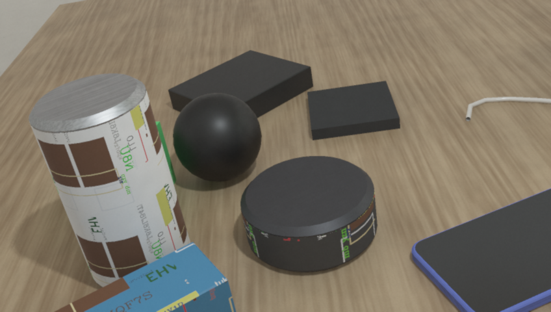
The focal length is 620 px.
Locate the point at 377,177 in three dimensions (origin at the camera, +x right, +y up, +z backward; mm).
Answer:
(74, -16, -452)

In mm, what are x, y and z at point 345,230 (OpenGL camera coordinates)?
(41, -43, -363)

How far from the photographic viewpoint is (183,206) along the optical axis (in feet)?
1.508

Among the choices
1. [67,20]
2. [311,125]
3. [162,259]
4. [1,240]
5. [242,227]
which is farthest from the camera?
[67,20]

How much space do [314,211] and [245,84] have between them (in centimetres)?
23.2

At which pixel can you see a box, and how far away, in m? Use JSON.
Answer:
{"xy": [248, 82], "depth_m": 0.577}

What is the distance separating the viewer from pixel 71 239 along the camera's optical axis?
1.463 ft

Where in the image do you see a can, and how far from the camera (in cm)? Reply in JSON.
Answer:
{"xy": [110, 173], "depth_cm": 34.0}

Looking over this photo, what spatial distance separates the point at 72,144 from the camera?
12.93 inches

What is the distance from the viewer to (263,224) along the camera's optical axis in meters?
0.370

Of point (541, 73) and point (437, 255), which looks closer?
point (437, 255)

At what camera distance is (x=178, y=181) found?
1.608ft

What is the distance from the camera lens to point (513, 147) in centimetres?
45.8

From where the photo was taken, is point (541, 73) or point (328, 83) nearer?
point (541, 73)

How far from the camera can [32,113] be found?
13.48 inches

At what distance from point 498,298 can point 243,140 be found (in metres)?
0.202

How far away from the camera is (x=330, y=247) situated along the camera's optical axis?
365 millimetres

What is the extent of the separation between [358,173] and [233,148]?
0.095m

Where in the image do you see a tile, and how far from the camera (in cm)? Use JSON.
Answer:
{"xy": [352, 110], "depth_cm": 52.4}
